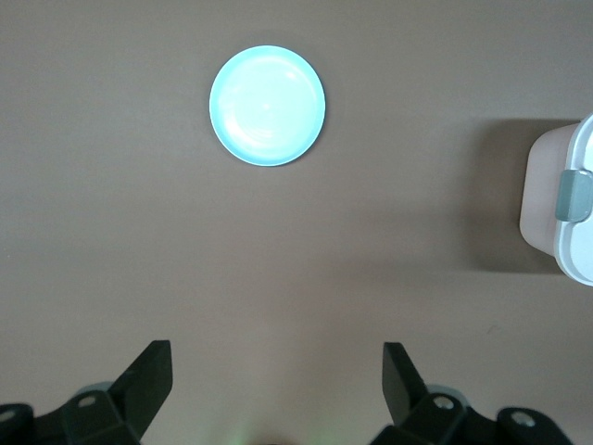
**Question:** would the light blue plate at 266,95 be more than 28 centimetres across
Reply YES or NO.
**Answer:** NO

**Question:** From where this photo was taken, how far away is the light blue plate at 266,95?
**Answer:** 57.8 centimetres

